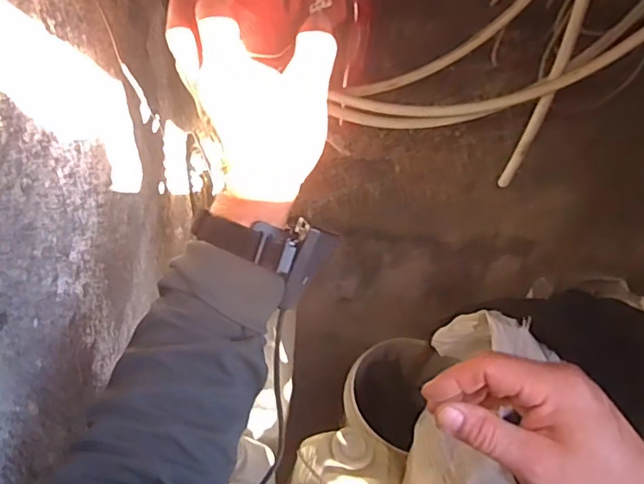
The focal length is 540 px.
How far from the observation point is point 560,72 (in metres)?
0.828

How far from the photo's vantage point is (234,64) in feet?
1.227

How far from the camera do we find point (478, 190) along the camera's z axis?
4.098 ft

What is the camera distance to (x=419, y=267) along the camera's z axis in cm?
147.3

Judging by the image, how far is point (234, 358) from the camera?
0.347 meters

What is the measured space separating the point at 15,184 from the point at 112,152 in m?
0.232

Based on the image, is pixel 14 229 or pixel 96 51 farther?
pixel 96 51

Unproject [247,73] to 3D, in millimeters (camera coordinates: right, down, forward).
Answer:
(-54, -115, 378)

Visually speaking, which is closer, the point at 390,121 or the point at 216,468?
the point at 216,468

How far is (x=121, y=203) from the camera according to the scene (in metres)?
0.611

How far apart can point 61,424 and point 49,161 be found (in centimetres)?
23.0

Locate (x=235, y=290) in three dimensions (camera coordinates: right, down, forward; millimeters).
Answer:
(-59, 33, 358)

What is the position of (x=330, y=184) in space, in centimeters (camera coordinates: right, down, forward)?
(1.1, -12.8, 125.7)

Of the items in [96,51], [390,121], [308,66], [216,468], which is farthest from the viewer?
[390,121]

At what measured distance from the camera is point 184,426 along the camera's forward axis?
0.323 meters

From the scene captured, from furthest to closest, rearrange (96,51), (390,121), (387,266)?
(387,266) → (390,121) → (96,51)

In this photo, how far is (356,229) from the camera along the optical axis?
138.4 cm

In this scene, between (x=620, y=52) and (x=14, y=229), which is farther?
(x=620, y=52)

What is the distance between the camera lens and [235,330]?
1.175 ft

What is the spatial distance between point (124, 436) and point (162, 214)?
0.541m

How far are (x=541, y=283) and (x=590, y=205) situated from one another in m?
0.250

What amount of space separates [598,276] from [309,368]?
77.7 centimetres

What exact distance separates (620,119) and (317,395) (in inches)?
39.92
